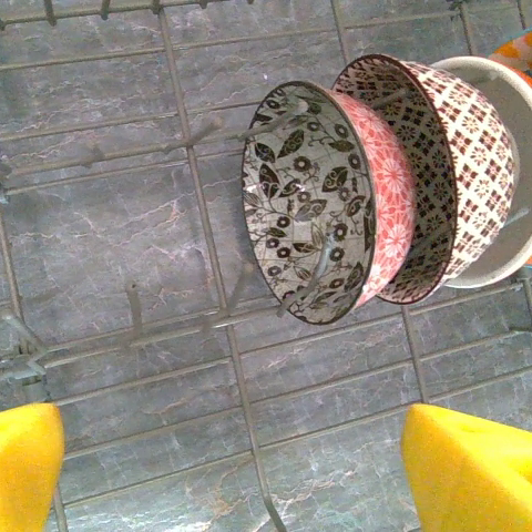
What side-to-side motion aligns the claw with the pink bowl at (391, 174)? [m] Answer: Right: 0.062 metres
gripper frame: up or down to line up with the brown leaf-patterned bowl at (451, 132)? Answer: Up
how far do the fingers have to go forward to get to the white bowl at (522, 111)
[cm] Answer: ~12.6 centimetres
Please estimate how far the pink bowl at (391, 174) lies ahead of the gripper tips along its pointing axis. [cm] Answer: ~9.9 centimetres
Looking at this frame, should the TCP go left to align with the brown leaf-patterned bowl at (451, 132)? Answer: Nope
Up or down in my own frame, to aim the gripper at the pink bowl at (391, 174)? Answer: Up
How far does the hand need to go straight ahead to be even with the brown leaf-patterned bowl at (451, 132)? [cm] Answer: ~9.2 centimetres
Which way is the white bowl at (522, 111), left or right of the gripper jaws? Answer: Right
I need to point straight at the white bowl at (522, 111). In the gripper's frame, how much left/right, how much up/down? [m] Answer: Right: 0.125 metres, up: 0.050 metres
